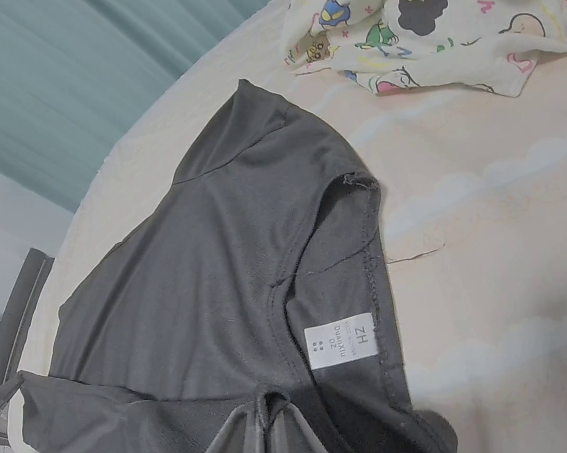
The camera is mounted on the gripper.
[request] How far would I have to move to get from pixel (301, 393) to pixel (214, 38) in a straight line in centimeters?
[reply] 160.0 centimetres
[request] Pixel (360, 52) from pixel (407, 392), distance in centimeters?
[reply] 24.1 centimetres
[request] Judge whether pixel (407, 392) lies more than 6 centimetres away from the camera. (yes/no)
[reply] yes
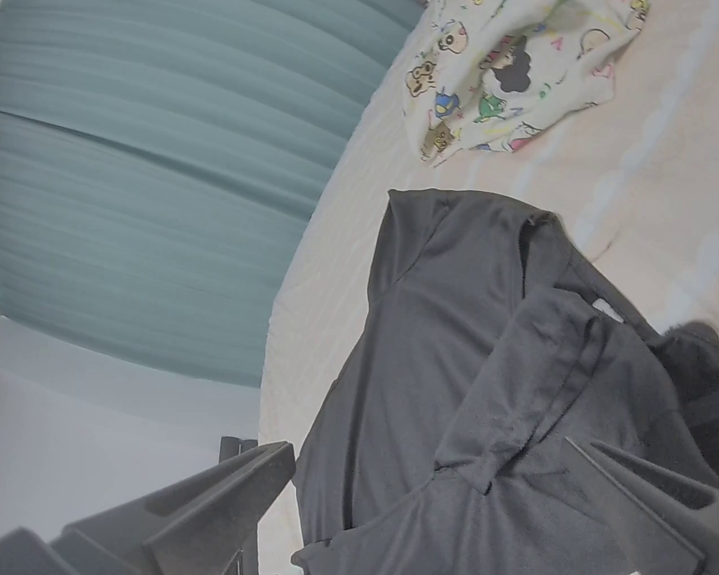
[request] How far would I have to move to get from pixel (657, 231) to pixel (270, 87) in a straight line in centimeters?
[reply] 159.4 centimetres
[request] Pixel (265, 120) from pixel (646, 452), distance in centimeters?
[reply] 166.9 centimetres
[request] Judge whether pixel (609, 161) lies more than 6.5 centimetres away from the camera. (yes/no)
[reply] yes
